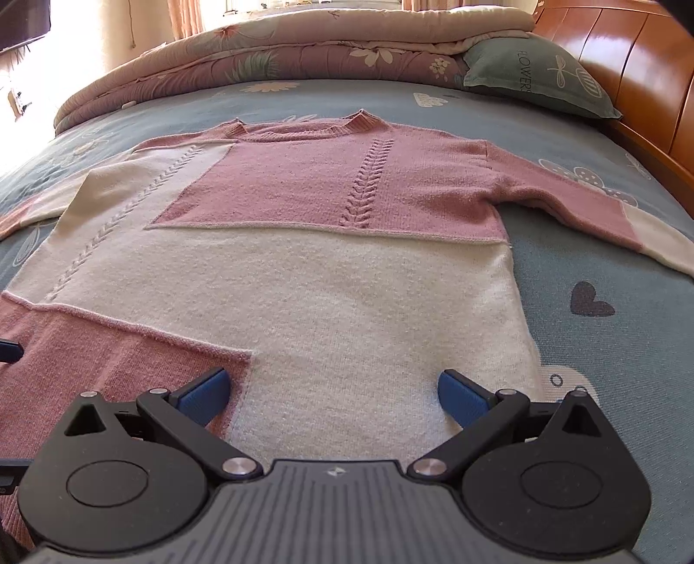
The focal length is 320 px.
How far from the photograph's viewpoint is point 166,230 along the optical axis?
229 mm

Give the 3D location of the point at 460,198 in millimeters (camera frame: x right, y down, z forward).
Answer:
(98, -79, 234)

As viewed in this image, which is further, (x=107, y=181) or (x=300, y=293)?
(x=107, y=181)

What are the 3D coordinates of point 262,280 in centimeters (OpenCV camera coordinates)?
(-4.3, -1.1, 18.8)

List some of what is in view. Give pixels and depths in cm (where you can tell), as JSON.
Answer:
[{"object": "blue patterned sheet", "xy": [599, 347], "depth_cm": 14.8}, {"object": "green pillow", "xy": [538, 74], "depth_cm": 51.3}, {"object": "wooden headboard", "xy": [642, 78]}, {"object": "folded floral quilt", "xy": [278, 52], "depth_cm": 71.7}]

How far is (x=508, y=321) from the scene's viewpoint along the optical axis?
0.157m

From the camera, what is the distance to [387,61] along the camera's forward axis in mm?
687

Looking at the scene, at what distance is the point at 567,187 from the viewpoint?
0.282 m

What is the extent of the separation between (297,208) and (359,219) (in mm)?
49

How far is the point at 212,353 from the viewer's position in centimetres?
15.2

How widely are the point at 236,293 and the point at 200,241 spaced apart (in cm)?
6.4

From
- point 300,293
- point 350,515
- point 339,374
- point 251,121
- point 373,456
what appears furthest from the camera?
point 251,121

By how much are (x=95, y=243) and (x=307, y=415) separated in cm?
25.1

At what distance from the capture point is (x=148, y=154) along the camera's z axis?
370 mm

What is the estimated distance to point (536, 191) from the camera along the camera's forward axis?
22.3 cm

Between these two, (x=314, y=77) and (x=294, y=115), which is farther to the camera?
(x=314, y=77)

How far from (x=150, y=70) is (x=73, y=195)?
0.851 meters

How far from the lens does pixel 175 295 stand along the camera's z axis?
0.181 meters
